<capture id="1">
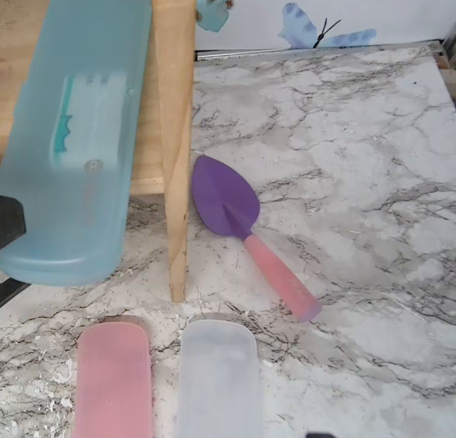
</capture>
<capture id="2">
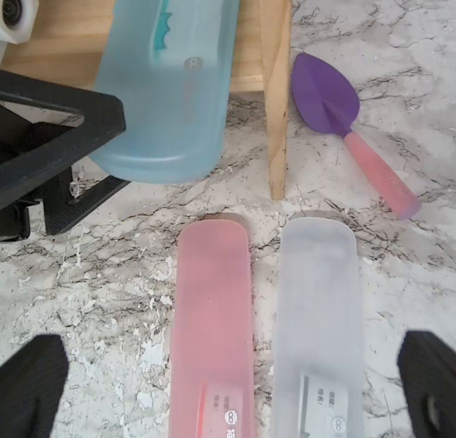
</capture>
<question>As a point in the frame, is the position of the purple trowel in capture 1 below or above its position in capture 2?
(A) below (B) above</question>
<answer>A</answer>
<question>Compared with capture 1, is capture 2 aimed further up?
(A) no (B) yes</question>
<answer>A</answer>
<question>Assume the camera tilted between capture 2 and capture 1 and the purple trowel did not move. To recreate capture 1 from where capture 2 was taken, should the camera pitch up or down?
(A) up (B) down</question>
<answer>A</answer>
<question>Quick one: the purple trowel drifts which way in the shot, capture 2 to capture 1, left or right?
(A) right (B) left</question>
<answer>B</answer>
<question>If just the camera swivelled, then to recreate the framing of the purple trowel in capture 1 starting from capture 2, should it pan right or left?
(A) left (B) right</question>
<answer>B</answer>
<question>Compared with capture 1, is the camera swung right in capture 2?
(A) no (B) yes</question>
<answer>A</answer>
